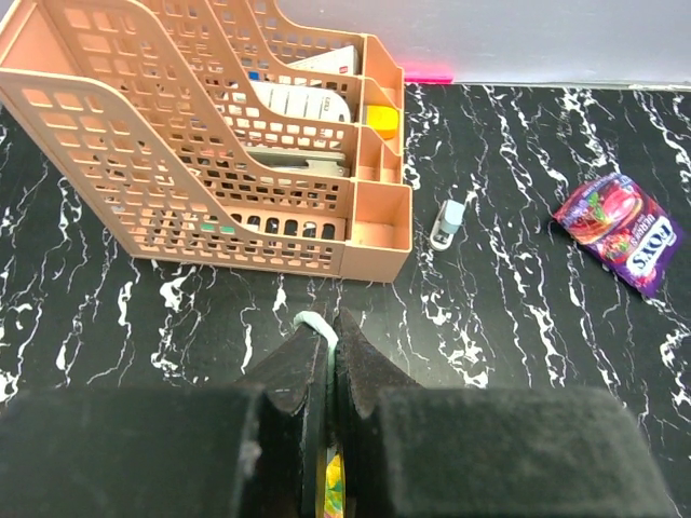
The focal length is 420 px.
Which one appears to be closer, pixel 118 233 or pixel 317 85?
pixel 118 233

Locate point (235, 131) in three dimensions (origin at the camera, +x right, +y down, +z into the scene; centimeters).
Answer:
(-12.9, -16.6, 53.5)

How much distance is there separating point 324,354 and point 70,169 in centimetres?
34.6

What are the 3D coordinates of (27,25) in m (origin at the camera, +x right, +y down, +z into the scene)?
(-0.216, -0.165, 0.292)

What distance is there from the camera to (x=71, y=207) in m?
0.52

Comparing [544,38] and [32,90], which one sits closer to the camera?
[32,90]

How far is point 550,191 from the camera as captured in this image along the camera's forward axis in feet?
1.96

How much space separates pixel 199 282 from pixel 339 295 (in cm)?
16.6

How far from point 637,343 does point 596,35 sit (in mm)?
457

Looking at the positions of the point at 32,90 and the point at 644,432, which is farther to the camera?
the point at 644,432

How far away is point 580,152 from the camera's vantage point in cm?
63.1

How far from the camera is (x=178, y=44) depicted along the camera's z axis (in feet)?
1.37

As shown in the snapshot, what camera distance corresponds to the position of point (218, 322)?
48.0 cm

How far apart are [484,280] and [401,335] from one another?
13.2 centimetres

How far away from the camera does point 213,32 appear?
402mm

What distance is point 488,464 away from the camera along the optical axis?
29 millimetres

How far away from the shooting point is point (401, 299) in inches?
20.11
